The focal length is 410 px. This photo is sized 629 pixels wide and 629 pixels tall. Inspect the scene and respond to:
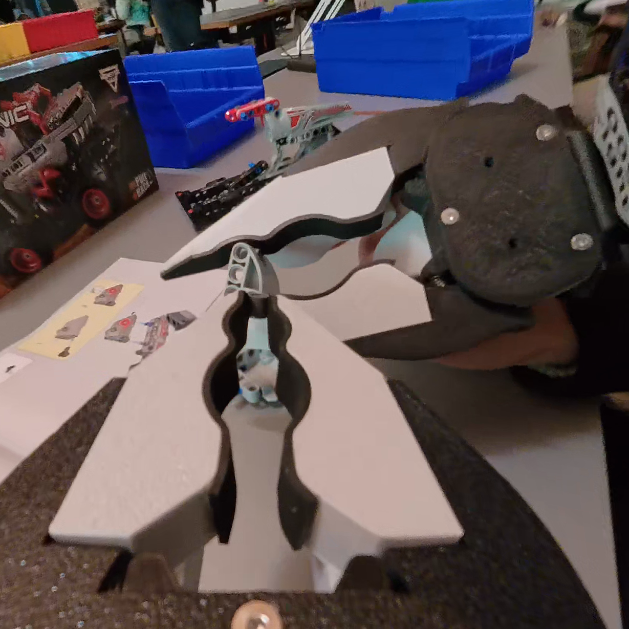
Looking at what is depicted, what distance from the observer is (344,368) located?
0.101 meters

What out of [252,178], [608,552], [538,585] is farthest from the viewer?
[252,178]

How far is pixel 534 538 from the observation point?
0.067m

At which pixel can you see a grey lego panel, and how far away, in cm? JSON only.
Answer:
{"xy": [247, 274], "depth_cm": 15.6}

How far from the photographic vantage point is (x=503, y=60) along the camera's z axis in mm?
711

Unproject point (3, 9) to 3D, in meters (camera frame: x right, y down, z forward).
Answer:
(-1.471, -1.421, 1.868)

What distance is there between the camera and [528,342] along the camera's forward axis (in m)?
0.193

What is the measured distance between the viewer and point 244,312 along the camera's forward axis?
0.422 ft

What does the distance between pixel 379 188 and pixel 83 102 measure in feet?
1.159

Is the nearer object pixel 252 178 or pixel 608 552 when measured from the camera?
pixel 608 552

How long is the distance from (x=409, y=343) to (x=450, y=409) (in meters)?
0.084

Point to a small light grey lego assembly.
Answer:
[258, 359]

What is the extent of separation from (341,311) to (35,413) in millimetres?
189

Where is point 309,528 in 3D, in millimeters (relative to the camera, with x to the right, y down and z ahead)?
(-1, 38, 69)

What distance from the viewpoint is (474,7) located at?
785 millimetres

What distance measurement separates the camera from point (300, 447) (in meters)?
0.078

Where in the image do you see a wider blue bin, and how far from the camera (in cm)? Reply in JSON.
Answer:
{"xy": [423, 45], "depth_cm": 65.9}

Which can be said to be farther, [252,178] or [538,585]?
[252,178]

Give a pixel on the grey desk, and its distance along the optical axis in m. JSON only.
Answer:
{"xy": [476, 428], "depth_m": 0.210}

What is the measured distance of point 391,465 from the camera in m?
0.077

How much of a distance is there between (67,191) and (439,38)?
0.551 m
